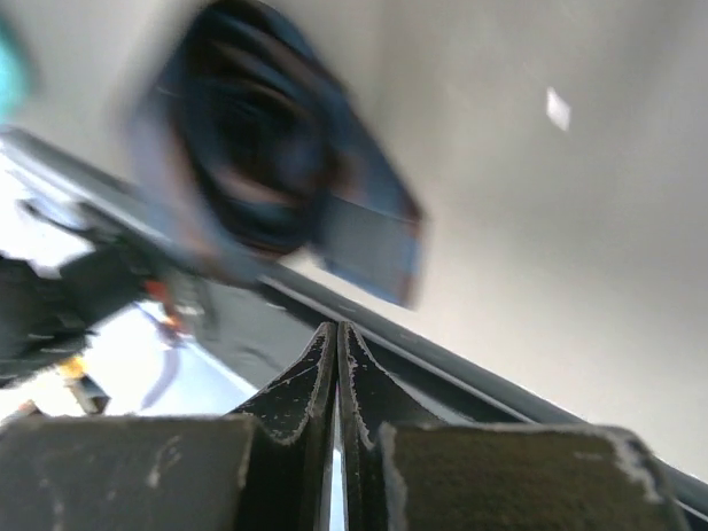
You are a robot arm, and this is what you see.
### Which is closer to where the photo was taken from, the spot at (181,85) or the spot at (116,289)?
spot at (181,85)

### which is deeper the spot at (668,137) or the spot at (389,270)
spot at (389,270)

### For this image, is the camera closer to the spot at (603,155) or not, when compared with the spot at (440,344)? Reply YES or NO.
YES

### Check: the spot at (48,56) nearer than 50 centimetres to camera? Reply YES or NO.
YES

### What distance is there between the spot at (116,289) and the spot at (440,344), in cm? Leave out the unit.
28.2

